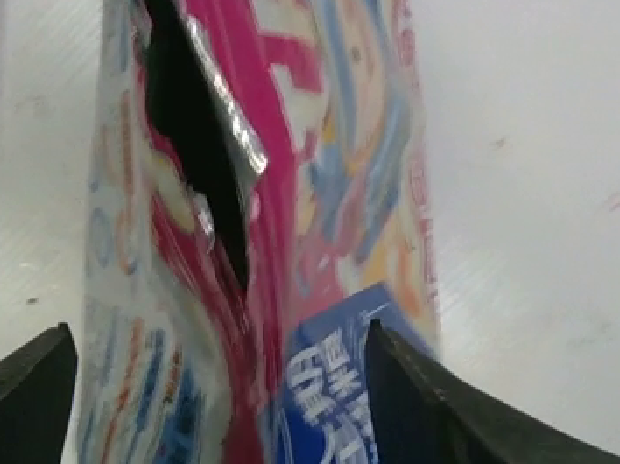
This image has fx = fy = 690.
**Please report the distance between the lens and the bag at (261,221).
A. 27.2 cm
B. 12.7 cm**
B.

